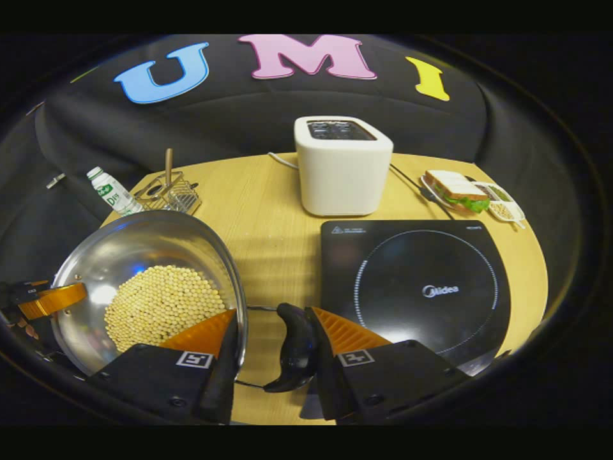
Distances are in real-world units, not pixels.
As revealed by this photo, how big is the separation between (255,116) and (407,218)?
0.511 m

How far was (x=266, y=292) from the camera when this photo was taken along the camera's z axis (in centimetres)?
23.8

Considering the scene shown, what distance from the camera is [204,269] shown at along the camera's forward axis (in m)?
0.181

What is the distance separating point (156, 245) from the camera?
0.586 feet

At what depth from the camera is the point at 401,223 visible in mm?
243

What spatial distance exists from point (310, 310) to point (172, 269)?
170 millimetres

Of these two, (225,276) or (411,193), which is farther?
(411,193)

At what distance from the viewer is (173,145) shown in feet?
1.680

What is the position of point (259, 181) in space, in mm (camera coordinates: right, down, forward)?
(-99, -124, 407)

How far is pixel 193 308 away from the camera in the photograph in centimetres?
15.6

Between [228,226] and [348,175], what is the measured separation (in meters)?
0.223

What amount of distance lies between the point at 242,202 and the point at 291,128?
34.5 cm

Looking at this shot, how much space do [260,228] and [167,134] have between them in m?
0.589

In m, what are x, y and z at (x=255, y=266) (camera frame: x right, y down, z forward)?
(-0.073, 0.058, 0.267)

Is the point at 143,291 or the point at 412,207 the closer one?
the point at 143,291

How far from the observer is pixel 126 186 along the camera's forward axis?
53.5cm

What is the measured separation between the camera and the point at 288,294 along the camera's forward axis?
0.233 m

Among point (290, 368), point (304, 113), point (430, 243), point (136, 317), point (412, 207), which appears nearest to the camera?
point (290, 368)

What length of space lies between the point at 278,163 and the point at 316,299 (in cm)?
37.4

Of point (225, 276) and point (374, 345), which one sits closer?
point (374, 345)

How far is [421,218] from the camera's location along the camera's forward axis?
310 millimetres

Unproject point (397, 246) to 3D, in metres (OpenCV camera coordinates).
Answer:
(0.115, 0.020, 0.219)

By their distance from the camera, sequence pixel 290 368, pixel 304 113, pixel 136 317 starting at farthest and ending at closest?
pixel 304 113, pixel 136 317, pixel 290 368
